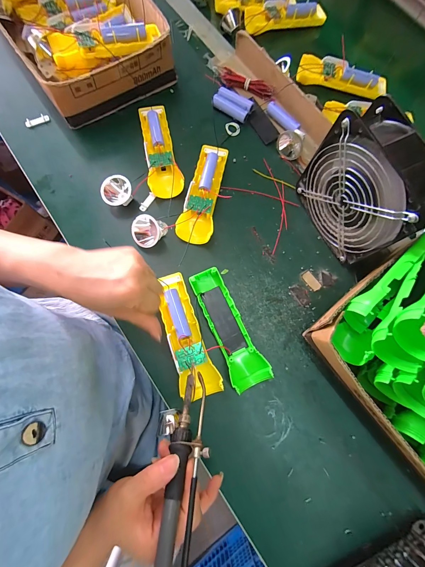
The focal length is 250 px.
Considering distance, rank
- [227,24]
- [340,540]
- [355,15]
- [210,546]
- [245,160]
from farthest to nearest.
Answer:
1. [210,546]
2. [355,15]
3. [227,24]
4. [245,160]
5. [340,540]

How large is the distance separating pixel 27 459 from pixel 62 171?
386 mm

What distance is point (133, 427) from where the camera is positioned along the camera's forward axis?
33.6cm

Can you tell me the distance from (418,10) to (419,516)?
3.184ft

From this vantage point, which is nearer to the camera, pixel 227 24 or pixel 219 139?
pixel 219 139

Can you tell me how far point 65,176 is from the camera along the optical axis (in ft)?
1.290

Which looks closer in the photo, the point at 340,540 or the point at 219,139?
the point at 340,540

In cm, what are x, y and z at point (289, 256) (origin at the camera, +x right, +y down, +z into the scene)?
(11.6, -4.1, 37.9)

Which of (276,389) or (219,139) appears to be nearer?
(276,389)

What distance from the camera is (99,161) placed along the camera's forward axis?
402 mm

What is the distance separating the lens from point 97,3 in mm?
446

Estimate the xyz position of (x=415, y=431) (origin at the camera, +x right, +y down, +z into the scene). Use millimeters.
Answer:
(217, 158, 268)

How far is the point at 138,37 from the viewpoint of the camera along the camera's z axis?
15.02 inches

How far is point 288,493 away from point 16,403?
31.0cm

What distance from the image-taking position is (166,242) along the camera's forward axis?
381 mm

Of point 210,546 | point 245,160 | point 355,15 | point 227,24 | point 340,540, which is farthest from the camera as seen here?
point 210,546

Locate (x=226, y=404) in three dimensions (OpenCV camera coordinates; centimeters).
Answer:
(1.9, 15.7, 32.6)

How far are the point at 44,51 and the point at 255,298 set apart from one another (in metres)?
0.474

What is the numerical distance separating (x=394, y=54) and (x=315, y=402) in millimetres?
941

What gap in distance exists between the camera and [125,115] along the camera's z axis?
0.422 meters

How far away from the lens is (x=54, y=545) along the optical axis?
0.170 meters

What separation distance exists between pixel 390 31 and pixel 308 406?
3.106 feet

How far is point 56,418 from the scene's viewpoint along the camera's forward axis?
19.0cm
